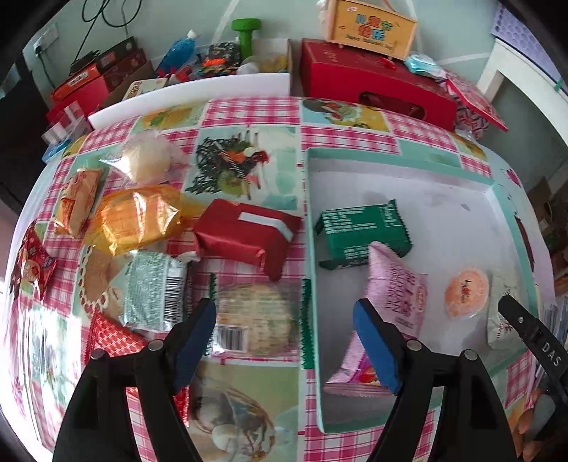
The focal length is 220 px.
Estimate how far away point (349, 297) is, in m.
0.16
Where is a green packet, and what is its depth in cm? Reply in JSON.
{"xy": [351, 228], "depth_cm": 15.6}
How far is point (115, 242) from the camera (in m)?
0.14
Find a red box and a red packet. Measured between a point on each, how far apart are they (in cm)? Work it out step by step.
Red box: pixel (348, 74), depth ≈ 28.0 cm
Red packet: pixel (253, 235), depth ≈ 15.4 cm
Offset in the image plane ≈ 31.6 cm
Depth offset = 28.0 - 15.4 = 12.6 cm
Total distance = √(offset in the image plane² + depth offset²) = √(31.6² + 12.6²) = 34.0 cm
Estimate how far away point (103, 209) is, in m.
0.14
